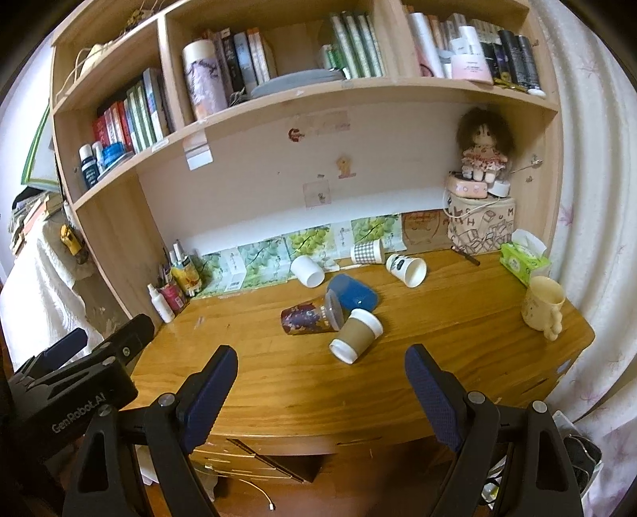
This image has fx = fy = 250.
Operator: Which of these two is further from the camera: the dark patterned cup at column 307, row 318, the white lid at column 346, row 351?
Robot: the dark patterned cup
Operator: In this picture, how far from the camera is the white printed cup at column 407, row 269, in mm?
Robot: ~540mm
Operator: Distance to the checked cup at column 366, row 251 exceeds distance to the blue cup at column 354, row 295 by how much, in mm?
Robot: ~137mm
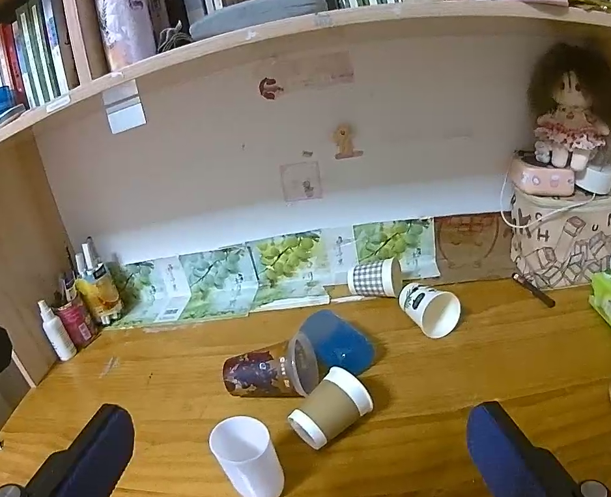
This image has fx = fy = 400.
Operator: Which of these two is further from the camera: the patterned cup at column 266, row 368, the brown cup at column 331, row 406?
Robot: the patterned cup
Operator: In this picture, how far from the camera is the point at column 31, row 137, in mm?
Robot: ~708mm
Operator: Distance to the point at column 471, row 252 exceeds distance to the point at column 532, row 212 by how much, in mm?
Robot: ~162mm
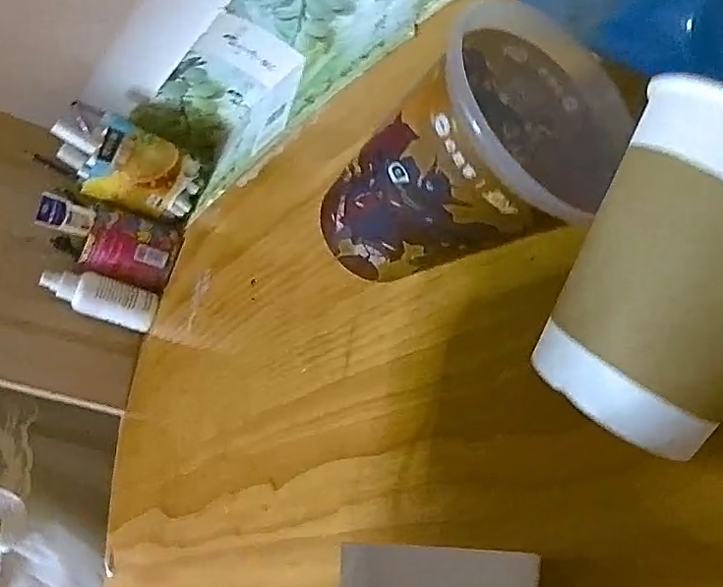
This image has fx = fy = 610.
Operator: Which of these two is further from the camera: the point at column 648, row 261, the point at column 466, row 260?
Robot: the point at column 466, row 260
Operator: In this picture, how far from the camera is the point at column 30, row 288, in mm?
Robot: ~585mm
Operator: Distance to the point at column 246, row 22 exceeds distance to the point at column 642, row 385 by how much, in mm?
Robot: ~406mm
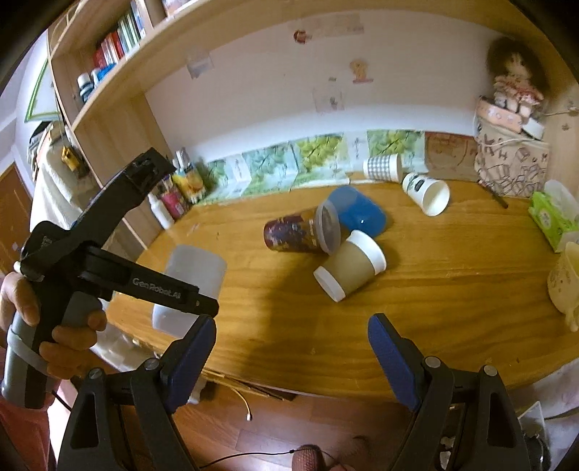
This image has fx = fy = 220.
Operator: Which of these two is further from the camera: the point at column 290, row 238, the white lid at column 368, row 249?
Robot: the point at column 290, row 238
Operator: In this picture, how far from the camera is the checked cup at column 384, row 167, in mm?
Robot: ~440mm
